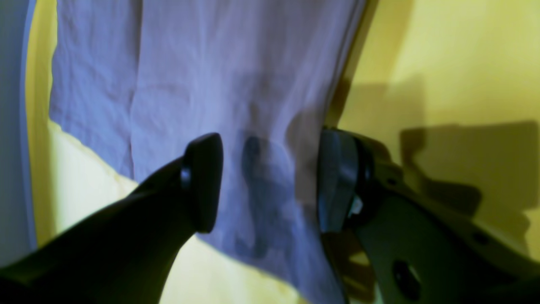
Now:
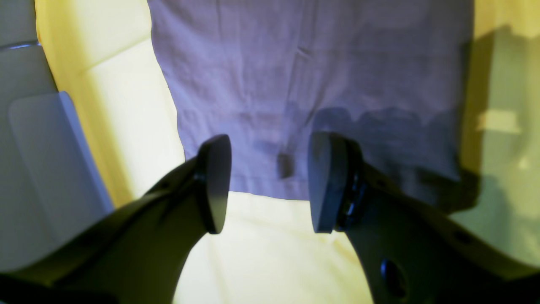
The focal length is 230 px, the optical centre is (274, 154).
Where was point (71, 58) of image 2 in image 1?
out of view
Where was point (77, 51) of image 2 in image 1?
out of view
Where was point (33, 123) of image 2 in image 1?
out of view
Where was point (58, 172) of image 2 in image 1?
out of view
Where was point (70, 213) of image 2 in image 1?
out of view
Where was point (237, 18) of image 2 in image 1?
out of view
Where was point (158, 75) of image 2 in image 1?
out of view
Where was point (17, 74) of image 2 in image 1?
out of view
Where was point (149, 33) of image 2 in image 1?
out of view
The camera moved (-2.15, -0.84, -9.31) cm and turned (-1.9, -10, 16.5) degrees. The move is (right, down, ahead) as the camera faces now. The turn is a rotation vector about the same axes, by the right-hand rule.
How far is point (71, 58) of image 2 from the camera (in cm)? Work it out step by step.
Match in image 1: out of view, so can't triangulate
Depth ≈ 37.3 cm
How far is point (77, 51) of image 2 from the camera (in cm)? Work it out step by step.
Match in image 1: out of view, so can't triangulate
Depth ≈ 35.5 cm
